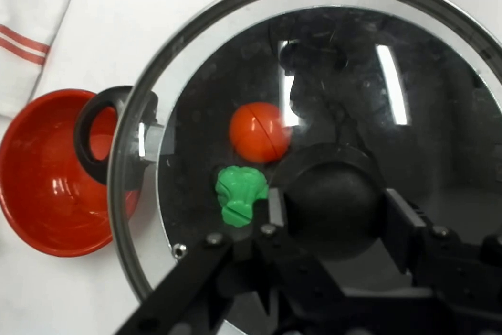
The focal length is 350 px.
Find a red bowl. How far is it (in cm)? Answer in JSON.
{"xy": [52, 199], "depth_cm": 38.2}
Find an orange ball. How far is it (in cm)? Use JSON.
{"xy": [259, 137], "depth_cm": 21.7}
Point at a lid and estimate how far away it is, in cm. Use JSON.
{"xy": [300, 85], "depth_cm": 21.4}
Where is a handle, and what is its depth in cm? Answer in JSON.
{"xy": [111, 98], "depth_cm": 27.4}
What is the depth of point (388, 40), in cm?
20.5
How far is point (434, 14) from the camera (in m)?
0.201
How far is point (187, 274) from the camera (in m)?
0.100
